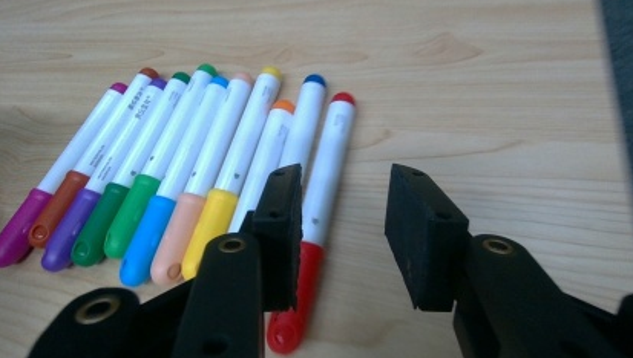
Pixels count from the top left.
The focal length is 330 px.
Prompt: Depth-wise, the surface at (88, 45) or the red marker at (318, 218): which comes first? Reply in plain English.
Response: The red marker at (318, 218) is closer.

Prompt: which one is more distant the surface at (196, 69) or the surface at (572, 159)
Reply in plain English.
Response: the surface at (196, 69)

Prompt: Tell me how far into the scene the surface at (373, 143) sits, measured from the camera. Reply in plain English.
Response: The camera is 18.5cm from the surface at (373, 143).

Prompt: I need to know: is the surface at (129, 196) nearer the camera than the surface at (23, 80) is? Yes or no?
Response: Yes.

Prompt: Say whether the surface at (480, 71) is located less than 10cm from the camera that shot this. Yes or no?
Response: No.

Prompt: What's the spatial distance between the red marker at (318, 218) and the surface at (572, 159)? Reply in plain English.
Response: Looks like 12.4cm.

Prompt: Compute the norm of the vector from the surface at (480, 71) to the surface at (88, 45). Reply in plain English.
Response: Straight line: 31.7cm.

